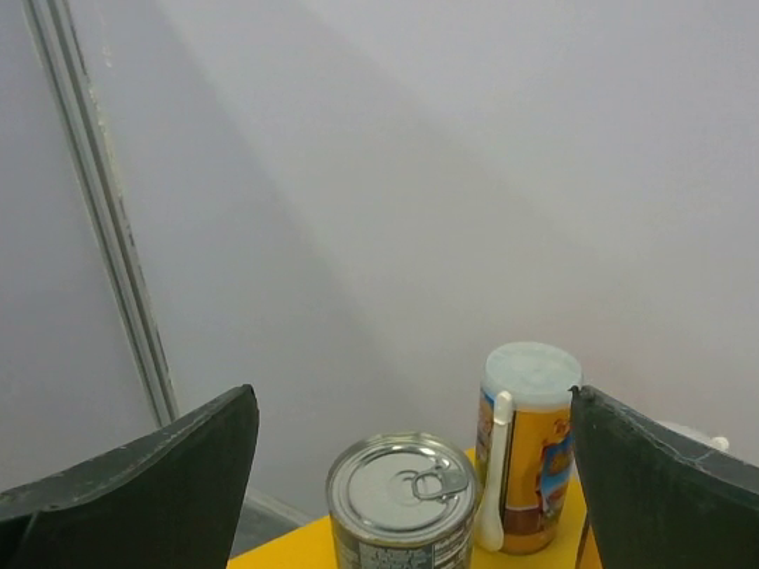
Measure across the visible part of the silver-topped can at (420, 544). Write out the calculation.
Physical size: about 7.4 cm
Endpoints: (336, 544), (470, 544)
Apparent size = 470 - 336 = 134 px
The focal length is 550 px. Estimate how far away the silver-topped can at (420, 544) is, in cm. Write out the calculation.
Distance from the camera = focal length * physical size / apparent size = 550 * 7.4 / 134 = 30.4 cm
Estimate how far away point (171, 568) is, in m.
0.097
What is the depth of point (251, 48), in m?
0.532
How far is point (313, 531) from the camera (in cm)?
40.9
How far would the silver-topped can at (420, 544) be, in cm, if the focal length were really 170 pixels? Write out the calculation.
Distance from the camera = focal length * physical size / apparent size = 170 * 7.4 / 134 = 9.4 cm
